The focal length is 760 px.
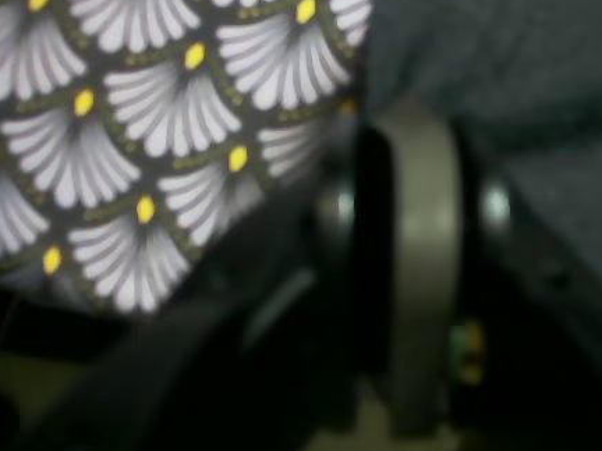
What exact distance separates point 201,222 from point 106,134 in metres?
0.031

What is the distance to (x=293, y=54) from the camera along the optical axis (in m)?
0.187

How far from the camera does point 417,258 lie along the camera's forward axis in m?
0.095

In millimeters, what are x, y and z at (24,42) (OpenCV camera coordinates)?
(-65, -44, 189)

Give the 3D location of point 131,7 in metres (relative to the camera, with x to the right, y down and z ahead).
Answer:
(-0.040, -0.053, 0.187)

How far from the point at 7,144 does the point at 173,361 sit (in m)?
0.135

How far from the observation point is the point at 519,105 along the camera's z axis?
18.2cm

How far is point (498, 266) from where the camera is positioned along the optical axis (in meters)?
0.088

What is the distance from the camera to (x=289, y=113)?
0.189 m

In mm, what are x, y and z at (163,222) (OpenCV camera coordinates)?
(-33, -1, 193)

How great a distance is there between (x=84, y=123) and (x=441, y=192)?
12.0 cm

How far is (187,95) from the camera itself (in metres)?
0.189

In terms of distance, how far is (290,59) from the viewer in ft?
0.615

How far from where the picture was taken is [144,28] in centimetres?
18.8

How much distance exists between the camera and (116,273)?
0.195 m
